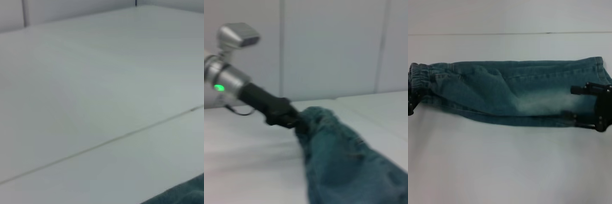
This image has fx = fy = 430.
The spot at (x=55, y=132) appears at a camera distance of 51.4 centimeters.
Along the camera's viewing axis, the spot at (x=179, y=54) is 81.0 centimeters out.
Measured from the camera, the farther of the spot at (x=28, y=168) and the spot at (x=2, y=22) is the spot at (x=2, y=22).
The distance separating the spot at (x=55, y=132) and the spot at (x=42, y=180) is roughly 10.5 centimeters.
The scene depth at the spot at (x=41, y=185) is 40.8 centimeters.
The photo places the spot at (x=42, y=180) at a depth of 41.7 centimeters.
